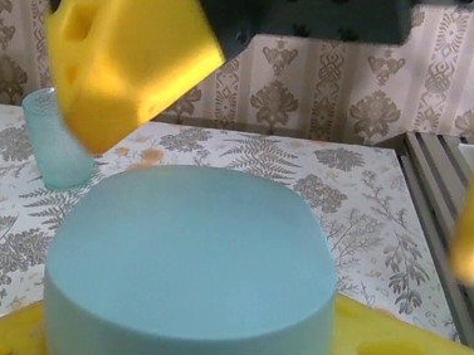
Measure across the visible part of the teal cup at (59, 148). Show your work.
Real span ≈ 11.2 cm
Edge pixels: (36, 91), (74, 186)
Apparent span = √((74 - 36)² + (186 - 91)²) = 102 px
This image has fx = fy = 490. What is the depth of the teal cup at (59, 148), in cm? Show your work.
Distance from the camera = focal length × real span / apparent span = 490 × 11.2 / 102 = 53.8 cm
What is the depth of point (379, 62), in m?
0.65
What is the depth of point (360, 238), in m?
0.48
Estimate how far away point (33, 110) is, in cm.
50.5
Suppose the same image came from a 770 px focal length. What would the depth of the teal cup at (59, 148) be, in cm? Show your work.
Distance from the camera = focal length × real span / apparent span = 770 × 11.2 / 102 = 84.5 cm
